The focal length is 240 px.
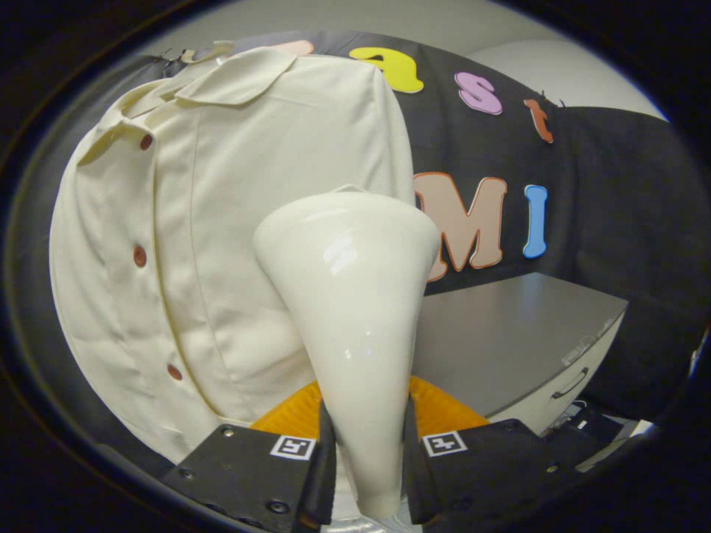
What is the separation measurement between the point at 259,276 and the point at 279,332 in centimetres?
4.3

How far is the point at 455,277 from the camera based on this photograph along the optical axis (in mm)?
640

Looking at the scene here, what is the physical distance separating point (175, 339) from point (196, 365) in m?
0.027

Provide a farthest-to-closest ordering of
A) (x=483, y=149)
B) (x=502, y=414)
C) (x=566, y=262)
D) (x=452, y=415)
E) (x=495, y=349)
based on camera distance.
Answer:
(x=566, y=262) > (x=483, y=149) > (x=495, y=349) > (x=502, y=414) > (x=452, y=415)

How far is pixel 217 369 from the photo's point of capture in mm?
140

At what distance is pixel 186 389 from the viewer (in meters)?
0.134

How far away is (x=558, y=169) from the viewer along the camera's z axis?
65.7 cm

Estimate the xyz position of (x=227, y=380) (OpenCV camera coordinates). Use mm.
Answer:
(-97, 94, 142)

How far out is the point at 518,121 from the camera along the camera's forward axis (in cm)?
56.8

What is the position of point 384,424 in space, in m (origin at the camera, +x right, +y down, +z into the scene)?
(0.012, 0.083, 0.088)

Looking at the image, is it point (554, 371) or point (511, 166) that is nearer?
point (554, 371)

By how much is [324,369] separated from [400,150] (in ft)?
0.617

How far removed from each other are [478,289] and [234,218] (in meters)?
0.502

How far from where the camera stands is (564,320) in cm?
28.6

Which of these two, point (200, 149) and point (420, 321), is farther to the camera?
point (420, 321)

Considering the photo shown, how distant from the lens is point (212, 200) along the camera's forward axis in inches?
5.13

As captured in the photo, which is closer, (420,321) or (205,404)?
(205,404)

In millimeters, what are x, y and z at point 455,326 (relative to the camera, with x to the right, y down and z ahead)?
(152, 105, 340)

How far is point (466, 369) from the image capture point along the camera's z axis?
0.235m

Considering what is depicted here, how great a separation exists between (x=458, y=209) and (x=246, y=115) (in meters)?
0.576

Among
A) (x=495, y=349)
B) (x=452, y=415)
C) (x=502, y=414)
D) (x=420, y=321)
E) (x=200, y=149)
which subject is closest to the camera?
(x=452, y=415)

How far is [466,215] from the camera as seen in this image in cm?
59.2

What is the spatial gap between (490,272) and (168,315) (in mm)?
770
